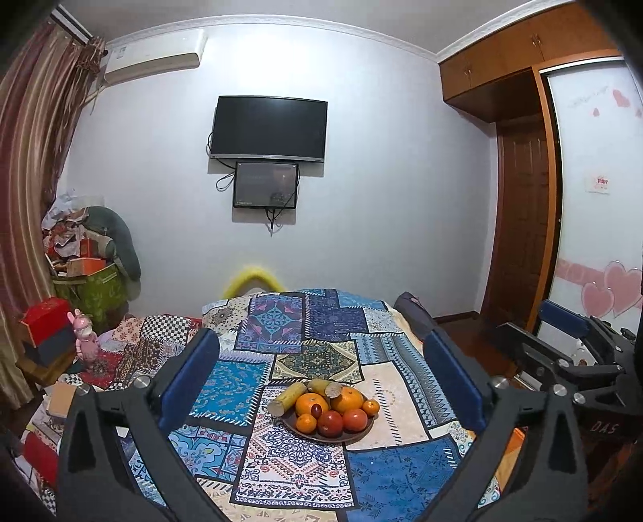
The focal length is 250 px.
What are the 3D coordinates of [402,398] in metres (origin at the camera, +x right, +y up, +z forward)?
(0.180, -0.313, 0.472)

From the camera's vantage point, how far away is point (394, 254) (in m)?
1.825

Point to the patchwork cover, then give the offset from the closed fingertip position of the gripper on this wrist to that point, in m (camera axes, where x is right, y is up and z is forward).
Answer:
[402,385], offset (0.187, -0.264, 0.376)

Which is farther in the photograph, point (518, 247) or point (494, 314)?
point (494, 314)

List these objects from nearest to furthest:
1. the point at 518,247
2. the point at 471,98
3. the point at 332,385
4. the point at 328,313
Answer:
the point at 332,385 < the point at 328,313 < the point at 471,98 < the point at 518,247

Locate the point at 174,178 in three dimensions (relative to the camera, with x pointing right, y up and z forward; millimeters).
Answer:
(-976, 531, 1351)

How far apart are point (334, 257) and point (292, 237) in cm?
32.9

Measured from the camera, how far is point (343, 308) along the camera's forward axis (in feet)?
2.910

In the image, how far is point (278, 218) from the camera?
62.00 inches

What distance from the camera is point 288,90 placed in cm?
139.1

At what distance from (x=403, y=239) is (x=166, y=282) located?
1.765m

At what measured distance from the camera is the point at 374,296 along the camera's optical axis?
6.112 feet

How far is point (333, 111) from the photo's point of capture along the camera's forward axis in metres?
1.493

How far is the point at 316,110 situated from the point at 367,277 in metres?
1.237

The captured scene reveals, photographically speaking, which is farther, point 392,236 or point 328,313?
point 392,236

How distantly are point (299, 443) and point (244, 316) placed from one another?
522mm

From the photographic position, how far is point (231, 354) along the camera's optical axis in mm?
639

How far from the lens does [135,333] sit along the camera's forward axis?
823 mm
